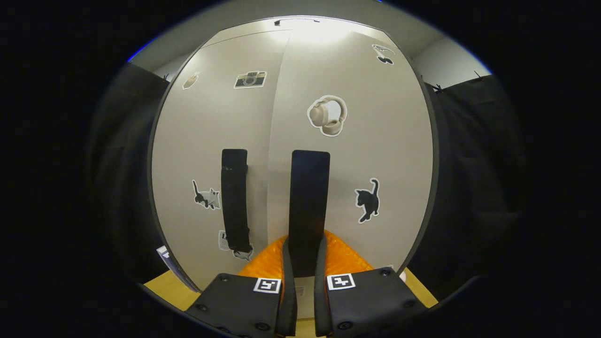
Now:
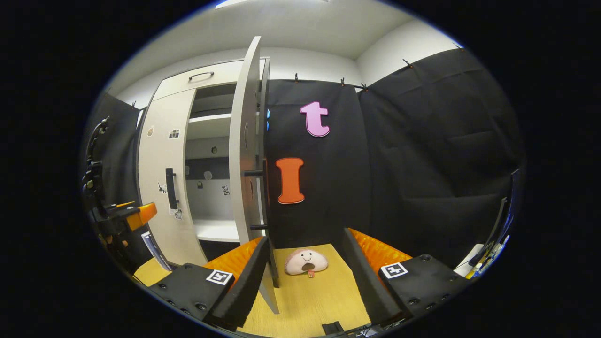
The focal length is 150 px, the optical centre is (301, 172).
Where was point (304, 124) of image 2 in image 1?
hidden
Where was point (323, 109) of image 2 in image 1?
hidden
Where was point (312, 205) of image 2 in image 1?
hidden
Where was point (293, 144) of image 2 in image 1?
hidden
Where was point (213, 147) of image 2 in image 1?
hidden
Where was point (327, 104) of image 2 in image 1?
hidden
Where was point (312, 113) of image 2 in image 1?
hidden
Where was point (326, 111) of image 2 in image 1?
hidden
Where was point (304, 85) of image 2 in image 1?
hidden
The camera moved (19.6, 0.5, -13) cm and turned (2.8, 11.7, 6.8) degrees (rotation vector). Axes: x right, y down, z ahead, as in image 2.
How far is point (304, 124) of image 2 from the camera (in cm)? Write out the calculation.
Match in image 1: hidden, so can't triangulate
Depth by eye ≈ 91.8 cm
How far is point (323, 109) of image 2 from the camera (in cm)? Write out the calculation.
Match in image 1: hidden, so can't triangulate
Depth by eye ≈ 94.0 cm
